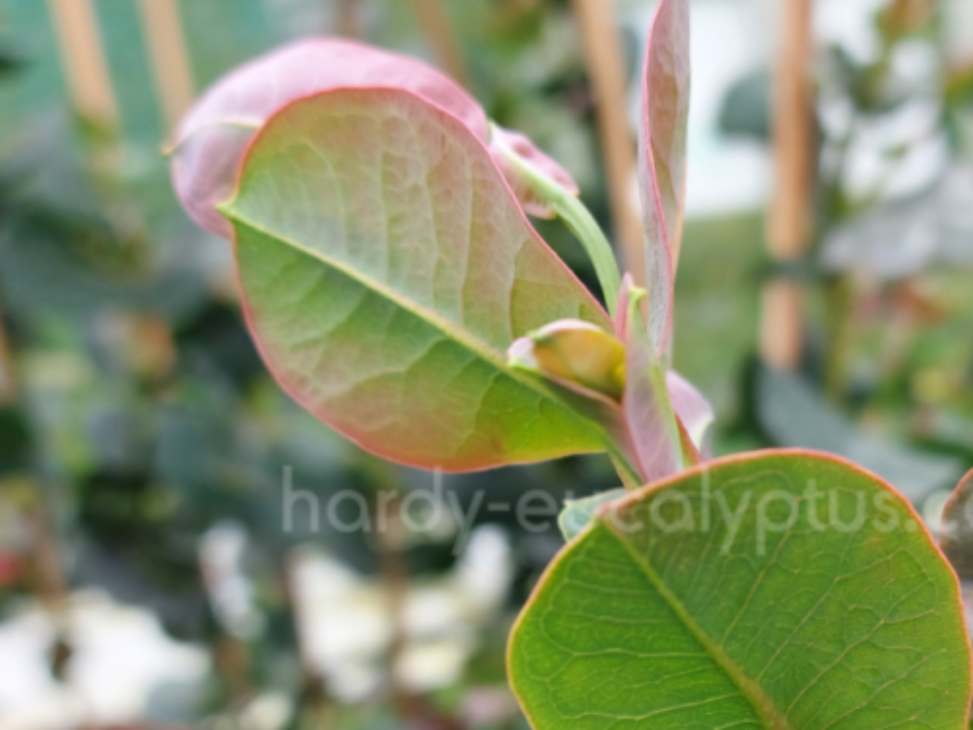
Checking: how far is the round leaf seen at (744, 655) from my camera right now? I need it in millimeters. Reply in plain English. The distance from the camera to the round leaf seen at (744, 655) is 179 mm.
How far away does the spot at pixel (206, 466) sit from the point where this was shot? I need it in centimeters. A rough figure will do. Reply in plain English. The depth of the spot at pixel (206, 466) is 70 cm.
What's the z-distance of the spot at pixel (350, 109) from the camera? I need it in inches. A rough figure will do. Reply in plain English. The camera sees the spot at pixel (350, 109) at a depth of 7 in.
